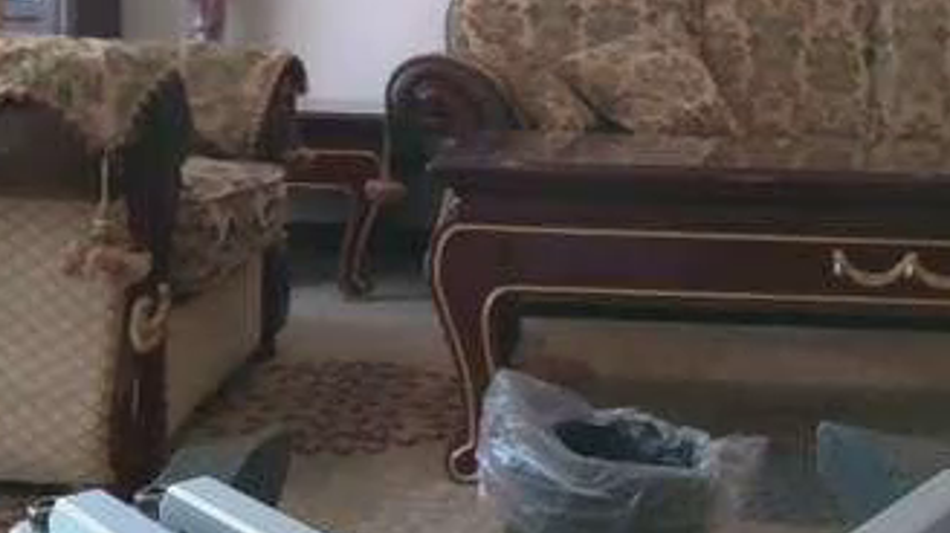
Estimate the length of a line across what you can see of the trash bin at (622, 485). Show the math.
Real size ≈ 23.7 cm
Opposite edges: (480, 447), (715, 511)
Size in pixels = √((715 - 480)² + (511 - 447)²) = 244 px
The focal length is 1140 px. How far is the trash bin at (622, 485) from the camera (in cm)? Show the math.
Depth = focal length × real size / size in pixels = 1140 × 23.7 / 244 = 110.7 cm
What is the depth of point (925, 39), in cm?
340.6
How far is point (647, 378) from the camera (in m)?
2.403
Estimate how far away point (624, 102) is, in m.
3.193
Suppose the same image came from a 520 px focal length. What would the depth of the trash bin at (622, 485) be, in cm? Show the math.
Depth = focal length × real size / size in pixels = 520 × 23.7 / 244 = 50.5 cm
